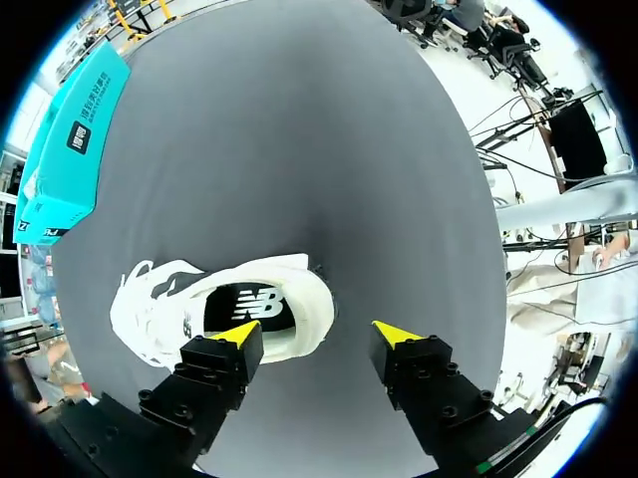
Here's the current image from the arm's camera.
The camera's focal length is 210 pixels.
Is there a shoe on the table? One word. Yes
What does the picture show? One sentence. A fisheye view of a gray table with a white shoe and a teal container on it, two black gripper fingers with yellow tips in front, and a cluttered room with people around it.
From the surface at x=274, y=318, how far is the surface at x=354, y=158, in cm? 20.5 cm
Judging from the image, how far is the surface at x=328, y=262 from the shoe at pixel x=230, y=308, in cm? 11.6 cm
Who is nearer to the camera, the surface at x=327, y=166 or the shoe at pixel x=230, y=308? the shoe at pixel x=230, y=308
